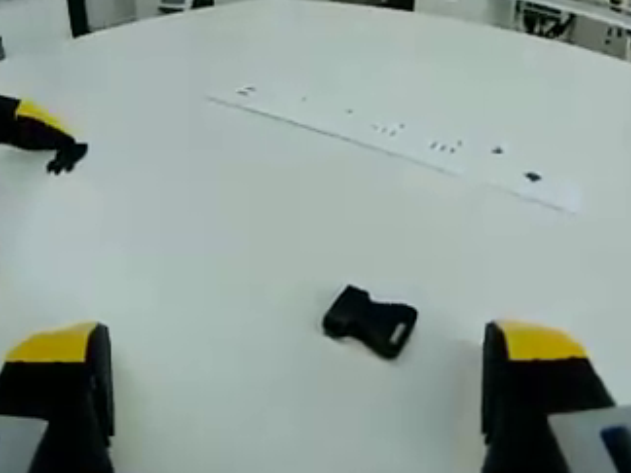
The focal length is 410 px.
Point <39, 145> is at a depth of 23.1 cm.
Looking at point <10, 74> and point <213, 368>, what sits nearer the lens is point <213, 368>.
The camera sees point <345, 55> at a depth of 42.6 cm.
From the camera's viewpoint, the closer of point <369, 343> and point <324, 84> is point <369, 343>.
